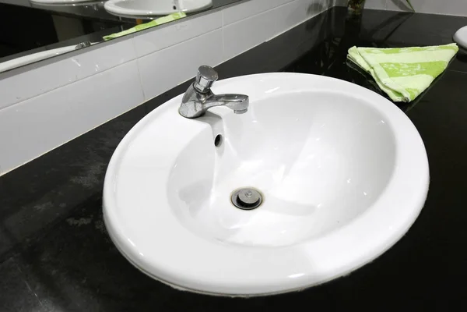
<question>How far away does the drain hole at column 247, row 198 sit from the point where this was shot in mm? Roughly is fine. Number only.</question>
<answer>776</answer>
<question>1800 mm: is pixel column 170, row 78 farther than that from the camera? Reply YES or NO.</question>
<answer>NO.</answer>
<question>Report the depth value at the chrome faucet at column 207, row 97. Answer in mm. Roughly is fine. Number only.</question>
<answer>743</answer>
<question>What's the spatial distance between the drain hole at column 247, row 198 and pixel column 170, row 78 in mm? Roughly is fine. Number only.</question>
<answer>301</answer>
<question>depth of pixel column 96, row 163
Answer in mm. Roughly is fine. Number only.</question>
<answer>700</answer>
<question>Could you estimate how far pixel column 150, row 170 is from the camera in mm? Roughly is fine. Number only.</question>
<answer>644</answer>
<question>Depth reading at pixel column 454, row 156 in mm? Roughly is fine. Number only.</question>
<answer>695</answer>
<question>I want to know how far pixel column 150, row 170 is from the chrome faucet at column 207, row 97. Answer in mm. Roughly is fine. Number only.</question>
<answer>171</answer>
